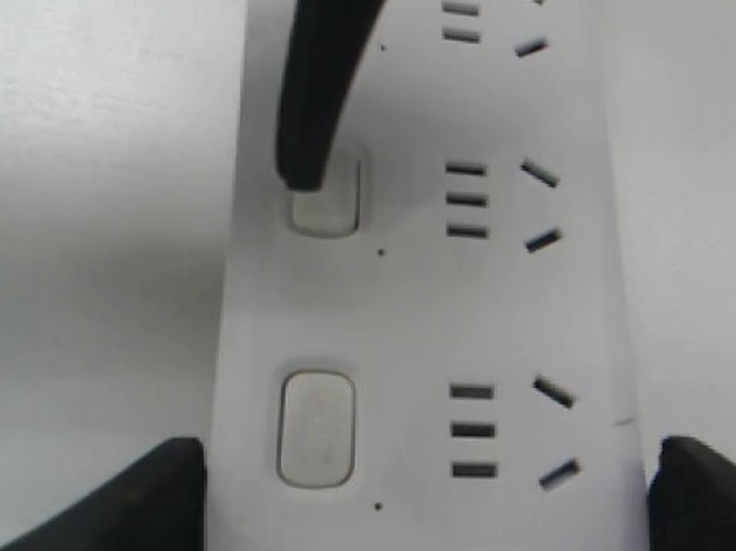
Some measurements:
Work out how far left or right the power strip at 481,530 is from the claw.
Right: 0.7 cm
